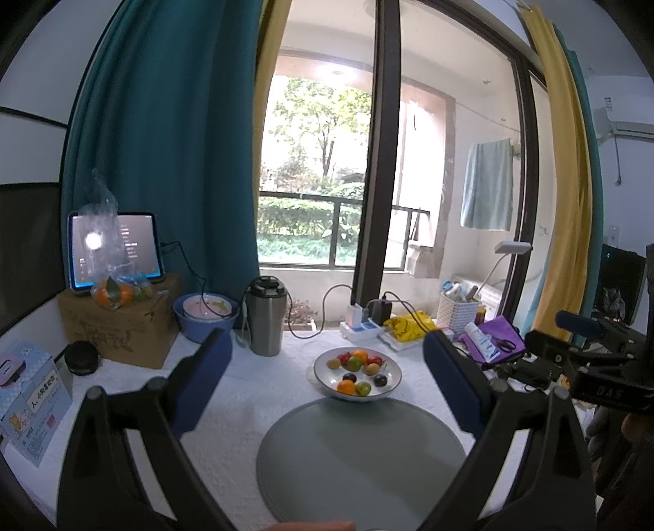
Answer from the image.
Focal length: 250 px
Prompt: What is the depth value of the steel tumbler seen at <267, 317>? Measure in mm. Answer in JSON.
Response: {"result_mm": 498}

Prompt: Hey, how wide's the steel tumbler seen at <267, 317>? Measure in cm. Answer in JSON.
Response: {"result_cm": 7.6}

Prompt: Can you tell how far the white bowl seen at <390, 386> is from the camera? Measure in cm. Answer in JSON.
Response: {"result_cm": 43.2}

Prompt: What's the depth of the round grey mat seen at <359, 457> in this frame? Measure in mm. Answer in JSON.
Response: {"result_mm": 281}

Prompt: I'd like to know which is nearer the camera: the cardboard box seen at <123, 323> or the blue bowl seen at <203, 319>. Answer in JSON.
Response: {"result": "cardboard box"}

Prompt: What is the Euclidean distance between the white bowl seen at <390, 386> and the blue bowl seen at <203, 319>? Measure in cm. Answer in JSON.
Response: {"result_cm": 40.6}

